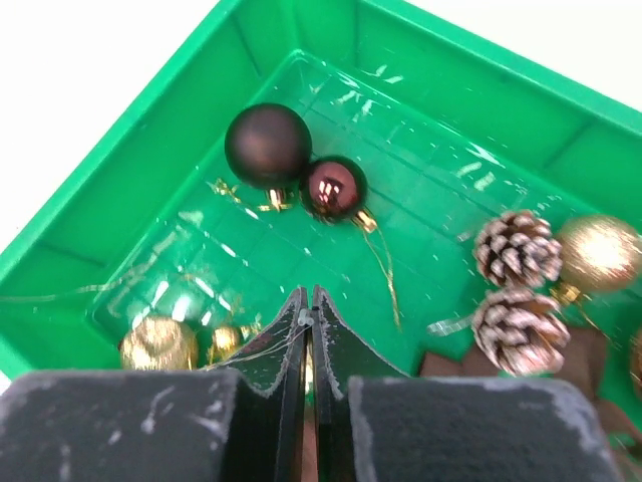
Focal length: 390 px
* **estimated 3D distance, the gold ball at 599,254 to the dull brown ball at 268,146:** 164 millimeters
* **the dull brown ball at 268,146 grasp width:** 46 millimeters
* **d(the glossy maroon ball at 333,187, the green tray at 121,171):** 108 millimeters
